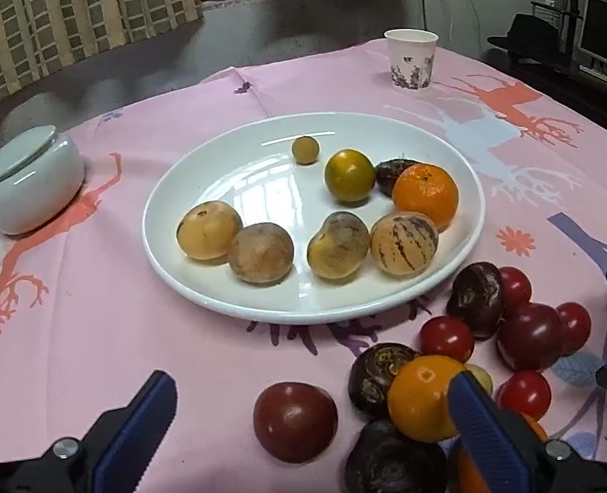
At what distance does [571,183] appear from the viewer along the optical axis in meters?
0.291

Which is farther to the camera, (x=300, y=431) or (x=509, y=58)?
(x=509, y=58)

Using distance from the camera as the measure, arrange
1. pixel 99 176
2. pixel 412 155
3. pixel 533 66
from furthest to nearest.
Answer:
pixel 533 66 > pixel 99 176 > pixel 412 155

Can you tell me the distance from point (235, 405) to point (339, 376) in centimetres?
5.8

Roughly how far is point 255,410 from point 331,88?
1.458ft

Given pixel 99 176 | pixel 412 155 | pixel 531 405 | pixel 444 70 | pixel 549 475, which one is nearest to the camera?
pixel 549 475

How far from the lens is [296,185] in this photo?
31.4cm

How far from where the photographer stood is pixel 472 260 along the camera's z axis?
0.238 meters

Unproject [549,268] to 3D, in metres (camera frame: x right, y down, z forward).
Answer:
(0.181, 0.013, 0.225)

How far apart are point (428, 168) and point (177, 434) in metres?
0.227

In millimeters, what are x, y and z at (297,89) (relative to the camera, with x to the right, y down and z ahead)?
(-9, -219, 476)

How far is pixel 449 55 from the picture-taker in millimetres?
586

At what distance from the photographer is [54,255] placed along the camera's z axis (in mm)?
285

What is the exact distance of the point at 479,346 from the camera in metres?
0.189

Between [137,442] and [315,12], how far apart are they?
116.3cm

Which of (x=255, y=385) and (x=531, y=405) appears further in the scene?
(x=255, y=385)

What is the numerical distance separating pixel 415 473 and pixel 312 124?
323 millimetres

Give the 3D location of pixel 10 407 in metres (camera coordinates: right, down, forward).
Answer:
(-0.204, 0.106, 0.171)

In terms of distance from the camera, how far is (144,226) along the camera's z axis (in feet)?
0.798

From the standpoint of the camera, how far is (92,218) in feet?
1.040

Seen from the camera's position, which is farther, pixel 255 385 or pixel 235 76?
pixel 235 76

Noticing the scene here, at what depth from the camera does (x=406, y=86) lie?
0.454m

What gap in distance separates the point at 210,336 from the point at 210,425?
0.058 meters
